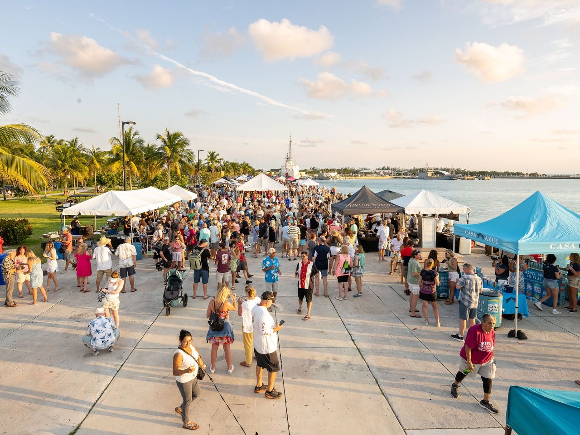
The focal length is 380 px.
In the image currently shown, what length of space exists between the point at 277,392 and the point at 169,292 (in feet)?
13.4

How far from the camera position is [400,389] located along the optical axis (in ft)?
18.9

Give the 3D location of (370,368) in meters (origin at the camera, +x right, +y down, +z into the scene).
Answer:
(1.30, 2.46, 6.34)

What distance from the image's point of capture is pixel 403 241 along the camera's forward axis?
1227 centimetres

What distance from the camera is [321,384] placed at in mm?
5814

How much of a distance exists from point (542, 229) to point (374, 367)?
4.85 metres

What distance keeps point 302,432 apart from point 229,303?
207 cm

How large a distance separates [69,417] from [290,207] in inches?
758

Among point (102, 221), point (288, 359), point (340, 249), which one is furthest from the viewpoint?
point (102, 221)

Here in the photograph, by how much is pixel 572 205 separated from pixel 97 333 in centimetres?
8737

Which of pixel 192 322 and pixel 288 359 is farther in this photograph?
pixel 192 322

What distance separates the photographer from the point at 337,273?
9.64 metres

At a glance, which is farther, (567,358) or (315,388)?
(567,358)

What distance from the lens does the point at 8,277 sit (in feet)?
28.9

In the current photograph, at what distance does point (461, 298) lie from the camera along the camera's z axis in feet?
24.6

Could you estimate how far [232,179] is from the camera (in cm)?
6882

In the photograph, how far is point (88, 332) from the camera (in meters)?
6.60

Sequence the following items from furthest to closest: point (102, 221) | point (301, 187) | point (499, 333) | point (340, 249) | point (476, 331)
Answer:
point (301, 187) → point (102, 221) → point (340, 249) → point (499, 333) → point (476, 331)

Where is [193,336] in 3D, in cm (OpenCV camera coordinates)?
(-190, 231, 731)

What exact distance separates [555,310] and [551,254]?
1298 millimetres

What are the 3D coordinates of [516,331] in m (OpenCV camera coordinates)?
(4.34, 2.20, 7.70)

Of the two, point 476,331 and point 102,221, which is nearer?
point 476,331

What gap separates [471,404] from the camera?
17.8ft
